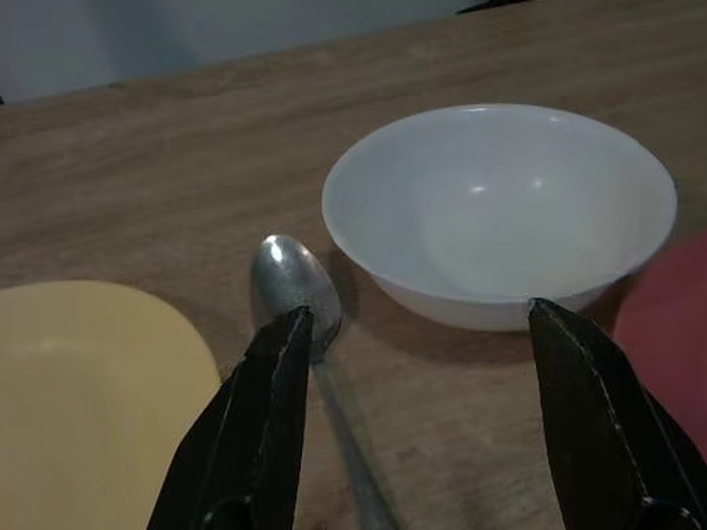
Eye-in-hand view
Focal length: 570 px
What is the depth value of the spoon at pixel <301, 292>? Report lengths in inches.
The depth is 9.7in.
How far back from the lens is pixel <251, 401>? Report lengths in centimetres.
Its depth is about 7.8cm.
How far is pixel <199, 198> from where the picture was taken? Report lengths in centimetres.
It's roughly 36.0cm from the lens.
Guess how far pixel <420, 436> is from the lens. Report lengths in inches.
About 8.4in.
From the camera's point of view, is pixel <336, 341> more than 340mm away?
no
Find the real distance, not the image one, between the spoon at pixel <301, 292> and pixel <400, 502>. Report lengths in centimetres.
I'd say 9.4cm.
